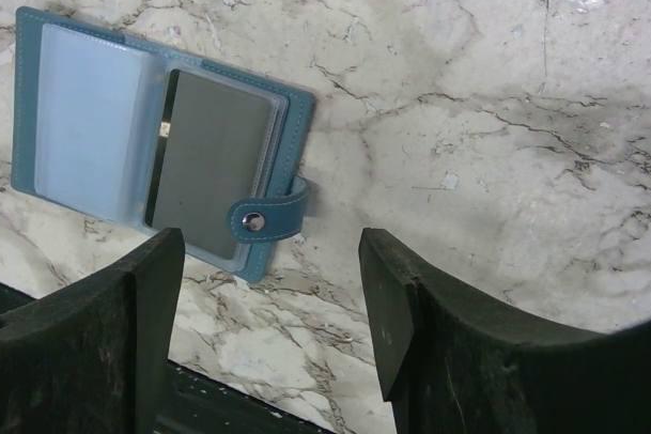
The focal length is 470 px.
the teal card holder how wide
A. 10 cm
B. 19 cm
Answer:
A
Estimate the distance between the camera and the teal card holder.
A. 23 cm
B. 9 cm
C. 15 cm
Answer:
A
